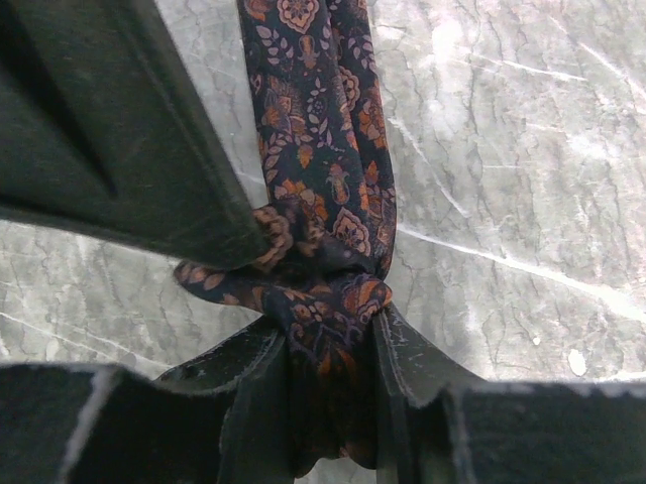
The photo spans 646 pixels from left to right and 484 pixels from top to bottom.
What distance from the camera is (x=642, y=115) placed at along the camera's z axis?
0.154 meters

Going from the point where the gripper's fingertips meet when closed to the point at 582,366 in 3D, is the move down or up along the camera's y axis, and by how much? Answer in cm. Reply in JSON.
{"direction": "down", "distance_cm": 2.4}

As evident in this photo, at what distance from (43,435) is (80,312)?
0.147 m

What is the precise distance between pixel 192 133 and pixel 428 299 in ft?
0.322

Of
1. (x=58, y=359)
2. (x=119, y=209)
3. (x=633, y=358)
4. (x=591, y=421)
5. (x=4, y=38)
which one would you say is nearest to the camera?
(x=591, y=421)

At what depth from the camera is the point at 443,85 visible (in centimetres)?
16.4

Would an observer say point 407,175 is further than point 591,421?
Yes

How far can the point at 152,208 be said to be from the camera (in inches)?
3.76

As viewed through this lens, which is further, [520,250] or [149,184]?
[520,250]

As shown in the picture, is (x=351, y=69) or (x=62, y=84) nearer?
(x=62, y=84)

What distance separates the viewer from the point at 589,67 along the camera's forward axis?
15.9cm

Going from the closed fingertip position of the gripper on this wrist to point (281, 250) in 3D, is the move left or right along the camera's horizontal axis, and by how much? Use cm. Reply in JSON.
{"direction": "left", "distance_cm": 1.8}

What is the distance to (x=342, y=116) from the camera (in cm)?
15.0

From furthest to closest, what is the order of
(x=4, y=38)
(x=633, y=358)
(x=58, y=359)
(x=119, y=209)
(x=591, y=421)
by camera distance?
1. (x=58, y=359)
2. (x=633, y=358)
3. (x=119, y=209)
4. (x=4, y=38)
5. (x=591, y=421)

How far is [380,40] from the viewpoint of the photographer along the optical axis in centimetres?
16.9

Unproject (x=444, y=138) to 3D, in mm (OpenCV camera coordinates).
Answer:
(46, -39, 160)

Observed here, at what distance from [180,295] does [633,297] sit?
16.1cm

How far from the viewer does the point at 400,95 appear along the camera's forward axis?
0.541ft

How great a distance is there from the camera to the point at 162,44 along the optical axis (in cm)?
7.9

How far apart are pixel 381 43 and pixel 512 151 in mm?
66

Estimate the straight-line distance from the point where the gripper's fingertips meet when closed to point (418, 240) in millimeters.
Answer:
34

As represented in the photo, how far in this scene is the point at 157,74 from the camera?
0.080 meters

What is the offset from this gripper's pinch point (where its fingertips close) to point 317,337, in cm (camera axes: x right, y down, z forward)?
(-0.8, 0.8, -2.8)

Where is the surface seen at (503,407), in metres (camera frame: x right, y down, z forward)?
(0.014, 0.012, 0.031)

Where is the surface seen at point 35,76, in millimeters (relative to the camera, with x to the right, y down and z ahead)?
(-47, -28, 76)

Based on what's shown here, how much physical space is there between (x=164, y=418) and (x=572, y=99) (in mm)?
174

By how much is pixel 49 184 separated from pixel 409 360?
76mm
